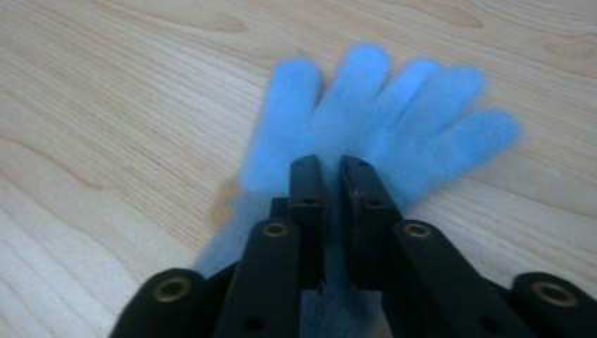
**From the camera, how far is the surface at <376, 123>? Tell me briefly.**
The camera is separated from the surface at <376, 123> by 4.2 in.

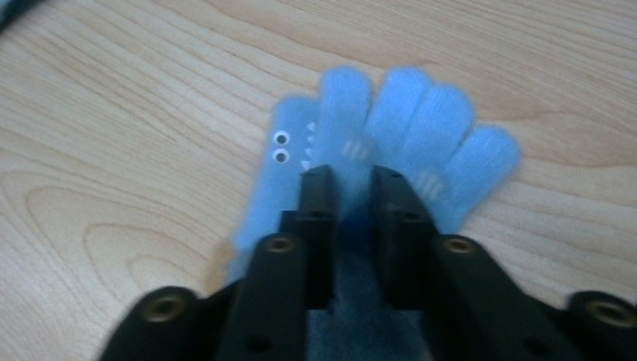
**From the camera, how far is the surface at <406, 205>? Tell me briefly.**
The camera is separated from the surface at <406, 205> by 3.1 in.

